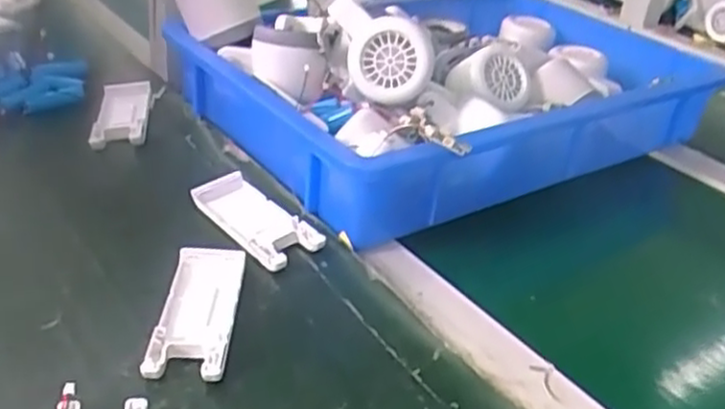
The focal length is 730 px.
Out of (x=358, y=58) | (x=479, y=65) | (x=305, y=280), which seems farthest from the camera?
(x=479, y=65)

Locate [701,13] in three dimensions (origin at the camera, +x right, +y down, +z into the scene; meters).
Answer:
(0.477, -0.268, 1.027)

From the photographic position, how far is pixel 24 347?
37.5cm

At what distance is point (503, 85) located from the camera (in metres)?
0.58

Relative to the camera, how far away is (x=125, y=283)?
43.2 cm

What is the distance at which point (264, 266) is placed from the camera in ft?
1.47

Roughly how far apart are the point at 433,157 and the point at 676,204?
14.32 inches

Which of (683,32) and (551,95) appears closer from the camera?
(551,95)

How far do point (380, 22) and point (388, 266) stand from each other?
161 millimetres

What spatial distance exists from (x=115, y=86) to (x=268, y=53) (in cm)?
15.3

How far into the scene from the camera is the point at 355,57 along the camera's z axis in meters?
0.51

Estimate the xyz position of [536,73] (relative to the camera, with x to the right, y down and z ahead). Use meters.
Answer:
(0.145, -0.109, 0.607)

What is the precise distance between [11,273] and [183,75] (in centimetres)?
26.6

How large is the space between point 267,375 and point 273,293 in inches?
2.68

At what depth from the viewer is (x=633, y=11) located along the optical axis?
3.359 ft

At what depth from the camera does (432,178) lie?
0.47 m

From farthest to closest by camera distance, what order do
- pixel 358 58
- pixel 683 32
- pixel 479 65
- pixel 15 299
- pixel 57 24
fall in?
1. pixel 683 32
2. pixel 57 24
3. pixel 479 65
4. pixel 358 58
5. pixel 15 299

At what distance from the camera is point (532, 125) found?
51.5 cm

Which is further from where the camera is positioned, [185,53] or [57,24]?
[57,24]

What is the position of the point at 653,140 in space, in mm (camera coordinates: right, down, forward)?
(253, -55, 635)

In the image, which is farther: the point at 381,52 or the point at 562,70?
the point at 562,70

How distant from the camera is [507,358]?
1.329 feet

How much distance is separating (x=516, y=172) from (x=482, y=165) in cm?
4.3
